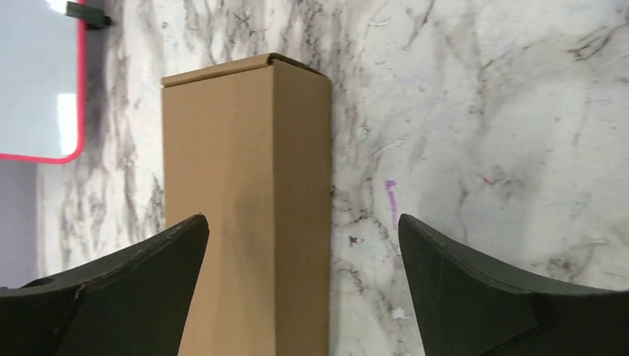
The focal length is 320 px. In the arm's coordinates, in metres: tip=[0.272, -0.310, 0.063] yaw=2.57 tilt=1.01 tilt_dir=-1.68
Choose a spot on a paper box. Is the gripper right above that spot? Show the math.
Paper box: at (245, 185)
Going straight down, the gripper lands at: (350, 213)
Offset right in the picture ≈ -0.030 m
Offset up in the picture ≈ 0.017 m
Picture right, in the arm's axes = (cos(yaw), sin(yaw)) = (cos(2.57), sin(2.57)) = (-0.841, 0.541)
Picture up, in the arm's axes = (-sin(yaw), cos(yaw)) = (-0.541, -0.841)
Move = offset right × picture right + offset up × picture up = -0.030 × (-0.841, 0.541) + 0.017 × (-0.541, -0.841) = (0.016, -0.031) m
Goal = tip + move = (0.272, -0.310) + (0.016, -0.031) = (0.288, -0.341) m
Distance to move = √(0.016² + (-0.031)²) = 0.035 m
Lined up (within 0.02 m)? 0.035 ≥ 0.02, so no
